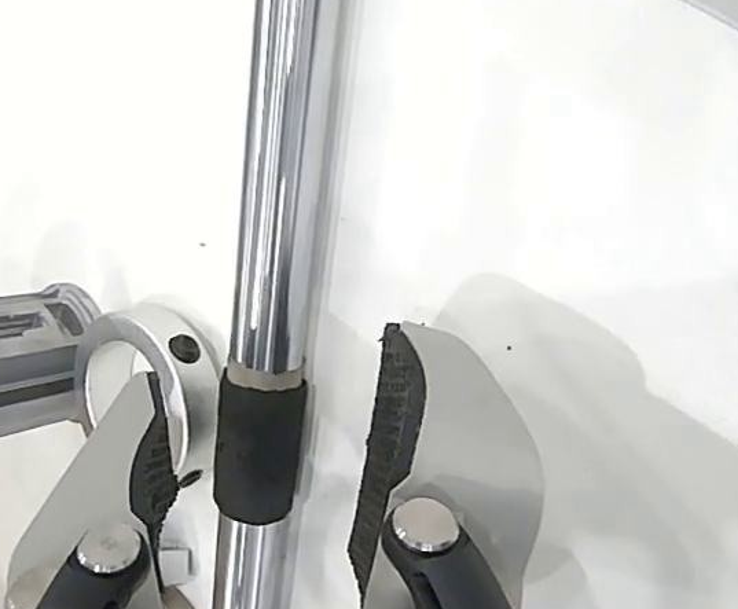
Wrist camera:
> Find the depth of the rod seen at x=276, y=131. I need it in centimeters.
Maybe 12.9 cm.
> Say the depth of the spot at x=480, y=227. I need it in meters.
Estimated at 0.116 m.
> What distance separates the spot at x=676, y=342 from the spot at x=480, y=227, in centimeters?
I'd say 3.6 cm.
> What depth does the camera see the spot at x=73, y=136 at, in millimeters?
186 mm or so.
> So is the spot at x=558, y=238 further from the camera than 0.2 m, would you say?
no
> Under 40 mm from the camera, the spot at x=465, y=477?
no
